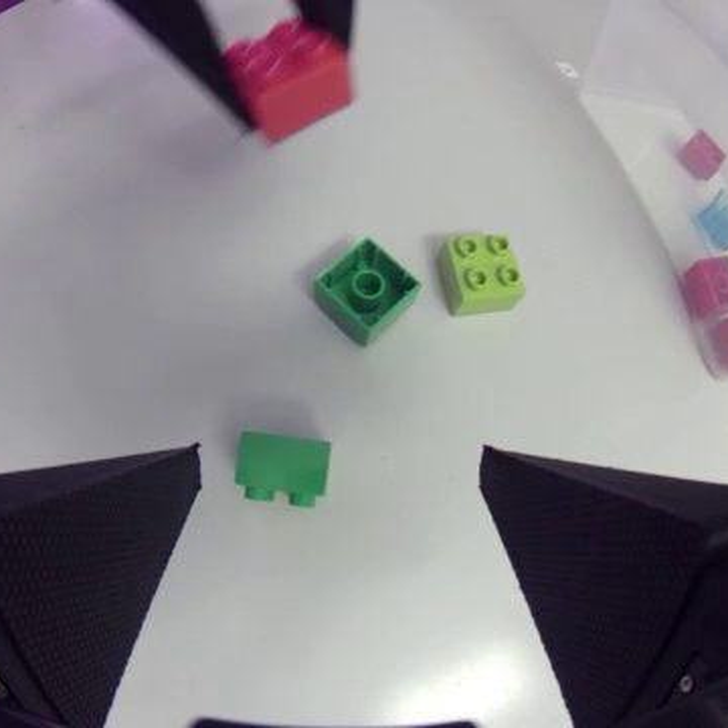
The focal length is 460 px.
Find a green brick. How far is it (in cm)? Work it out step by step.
Location: (478, 261)
Edge pixels: (473, 235), (489, 310)
Apparent size = sqrt((489 - 473)**2 + (310 - 235)**2) = 77 px
Physical size ~ 3.4 cm
Distance from the camera = focal length * physical size / apparent size = 460 * 3.4 / 77 = 20.3 cm
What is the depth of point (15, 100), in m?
0.252
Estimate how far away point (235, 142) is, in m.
0.237
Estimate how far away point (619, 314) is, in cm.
21.7
